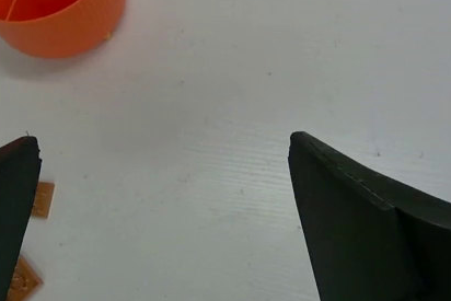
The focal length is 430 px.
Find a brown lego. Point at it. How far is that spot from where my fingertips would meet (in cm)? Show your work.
Where the fingertips would meet: pixel (163, 143), depth ≈ 14.9 cm
Brown lego: pixel (46, 188), depth ≈ 40.3 cm
Ahead = object depth − fingertip depth = 40.3 − 14.9 = 25.4 cm
Right of the fingertips ≈ -11.8 cm
Down from the fingertips ≈ 7.6 cm
Distance = √(ahead² + right² + down²) = √(25.4² + (-11.8)² + 7.6²) = 29.0 cm
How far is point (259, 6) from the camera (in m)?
0.465
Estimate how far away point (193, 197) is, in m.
0.391
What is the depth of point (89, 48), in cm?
43.7
